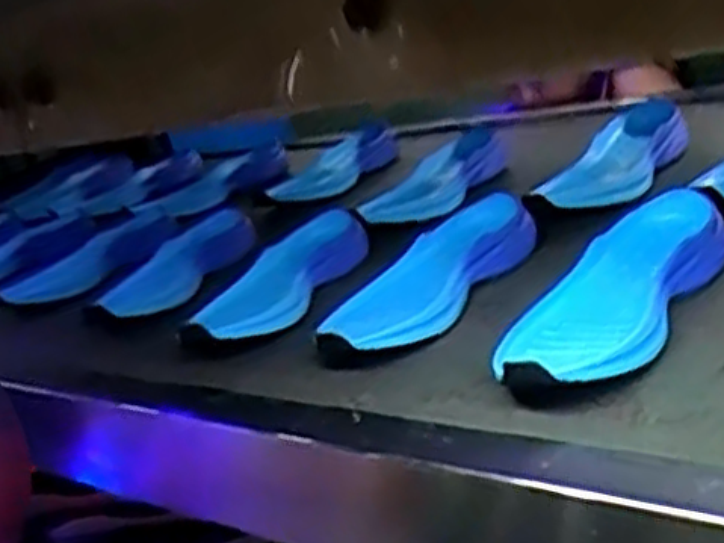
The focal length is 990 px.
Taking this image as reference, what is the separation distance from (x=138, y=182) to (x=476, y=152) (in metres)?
0.780

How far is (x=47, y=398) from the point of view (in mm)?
909

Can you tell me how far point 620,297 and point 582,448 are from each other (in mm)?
161

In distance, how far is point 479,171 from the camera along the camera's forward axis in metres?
1.115

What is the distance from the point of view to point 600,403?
564 millimetres

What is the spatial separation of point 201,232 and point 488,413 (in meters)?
0.629

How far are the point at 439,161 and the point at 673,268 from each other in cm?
51.9

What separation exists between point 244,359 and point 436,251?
184mm

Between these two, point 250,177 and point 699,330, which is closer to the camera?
point 699,330

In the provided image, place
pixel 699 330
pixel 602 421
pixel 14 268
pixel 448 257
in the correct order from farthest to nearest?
pixel 14 268 > pixel 448 257 > pixel 699 330 > pixel 602 421

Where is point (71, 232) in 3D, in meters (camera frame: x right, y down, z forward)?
(-0.423, -0.056, 1.473)

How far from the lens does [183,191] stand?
1.556 m

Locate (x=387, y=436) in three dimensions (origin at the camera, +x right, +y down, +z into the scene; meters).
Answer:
(0.016, 0.099, 0.588)

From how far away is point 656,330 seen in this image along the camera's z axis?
592mm

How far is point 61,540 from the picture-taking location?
1476 millimetres

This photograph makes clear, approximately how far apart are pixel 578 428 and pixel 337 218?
484mm

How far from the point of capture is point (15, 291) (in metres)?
1.230

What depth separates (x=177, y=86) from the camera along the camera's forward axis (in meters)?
0.397

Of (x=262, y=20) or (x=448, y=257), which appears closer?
(x=262, y=20)

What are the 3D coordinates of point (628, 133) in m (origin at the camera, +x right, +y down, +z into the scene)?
(0.271, -0.140, 0.998)

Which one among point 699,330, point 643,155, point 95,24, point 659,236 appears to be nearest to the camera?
point 95,24

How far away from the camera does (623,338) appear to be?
1.913 feet

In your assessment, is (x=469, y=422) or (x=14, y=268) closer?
(x=469, y=422)
